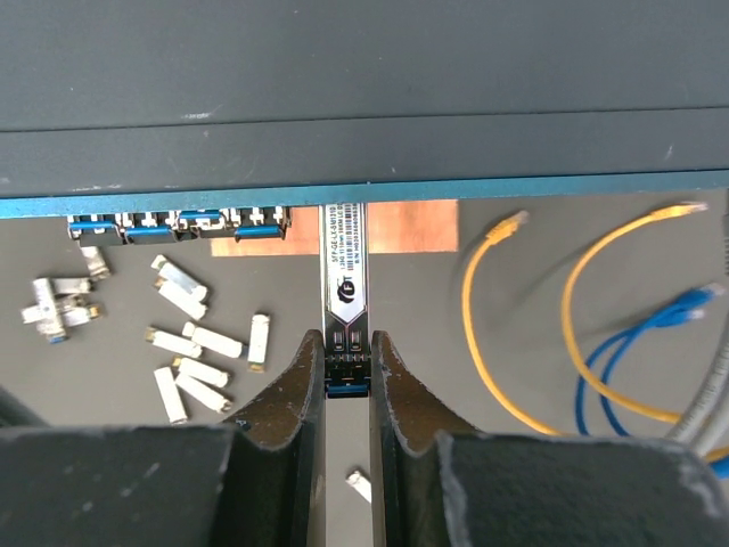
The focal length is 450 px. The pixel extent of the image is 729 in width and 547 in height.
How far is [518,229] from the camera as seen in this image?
1.345ft

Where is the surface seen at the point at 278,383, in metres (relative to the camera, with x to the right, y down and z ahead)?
(-0.019, 0.023, 0.097)

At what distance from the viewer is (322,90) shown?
10.9cm

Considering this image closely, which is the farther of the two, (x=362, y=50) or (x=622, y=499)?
(x=362, y=50)

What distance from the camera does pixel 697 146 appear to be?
0.115 meters

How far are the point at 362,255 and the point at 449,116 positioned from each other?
1.72 inches

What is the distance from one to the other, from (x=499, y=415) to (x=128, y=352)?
0.357 meters

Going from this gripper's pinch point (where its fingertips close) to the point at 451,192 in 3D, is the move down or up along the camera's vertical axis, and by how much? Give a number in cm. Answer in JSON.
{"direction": "up", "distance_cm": 4.2}

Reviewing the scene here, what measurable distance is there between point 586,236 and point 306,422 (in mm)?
404

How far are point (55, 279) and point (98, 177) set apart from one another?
366 millimetres

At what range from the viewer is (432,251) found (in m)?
0.409

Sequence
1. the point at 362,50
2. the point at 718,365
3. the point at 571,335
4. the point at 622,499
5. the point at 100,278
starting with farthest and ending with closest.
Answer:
the point at 100,278
the point at 571,335
the point at 718,365
the point at 362,50
the point at 622,499

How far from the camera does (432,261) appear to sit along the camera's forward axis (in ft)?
1.351

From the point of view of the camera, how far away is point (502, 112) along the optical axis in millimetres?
112

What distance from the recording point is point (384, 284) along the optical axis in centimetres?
41.4

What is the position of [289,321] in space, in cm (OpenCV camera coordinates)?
(-6.9, 4.2, 41.5)

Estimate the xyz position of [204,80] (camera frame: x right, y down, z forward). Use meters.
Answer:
(-0.039, -0.047, 0.107)

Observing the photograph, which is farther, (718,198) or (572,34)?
(718,198)

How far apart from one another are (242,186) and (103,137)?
3.5 centimetres

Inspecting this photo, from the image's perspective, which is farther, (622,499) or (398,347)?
(398,347)

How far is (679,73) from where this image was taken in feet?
0.368

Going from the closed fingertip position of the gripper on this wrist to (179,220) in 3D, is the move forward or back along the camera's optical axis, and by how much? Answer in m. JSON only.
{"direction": "back", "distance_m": 0.030}

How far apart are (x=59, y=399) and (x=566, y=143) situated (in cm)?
48.2

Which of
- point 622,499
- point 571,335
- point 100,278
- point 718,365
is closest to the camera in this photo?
point 622,499

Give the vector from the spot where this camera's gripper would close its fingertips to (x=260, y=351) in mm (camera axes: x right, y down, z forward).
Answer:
(-92, 48, 262)

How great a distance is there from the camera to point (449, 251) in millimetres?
410

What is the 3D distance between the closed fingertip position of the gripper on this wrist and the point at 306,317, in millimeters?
271
